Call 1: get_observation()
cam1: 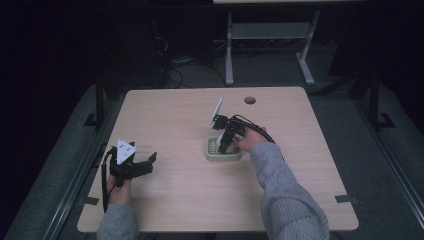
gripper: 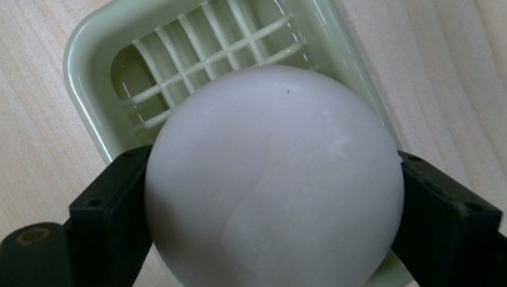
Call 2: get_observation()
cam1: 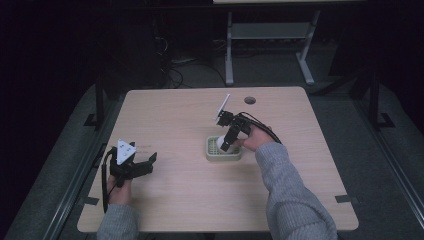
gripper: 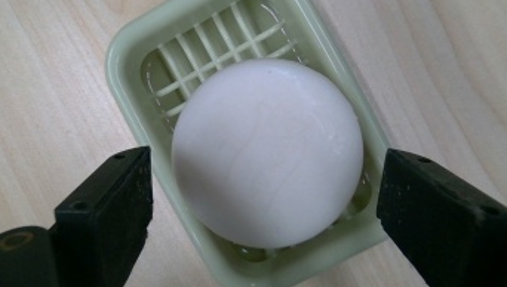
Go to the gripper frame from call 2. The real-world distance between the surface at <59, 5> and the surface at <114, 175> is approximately 126 mm.
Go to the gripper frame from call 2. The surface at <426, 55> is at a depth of 155 mm.
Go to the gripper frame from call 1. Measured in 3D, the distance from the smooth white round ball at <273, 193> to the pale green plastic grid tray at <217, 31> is 60 mm.
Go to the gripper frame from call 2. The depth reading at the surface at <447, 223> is 72 mm.
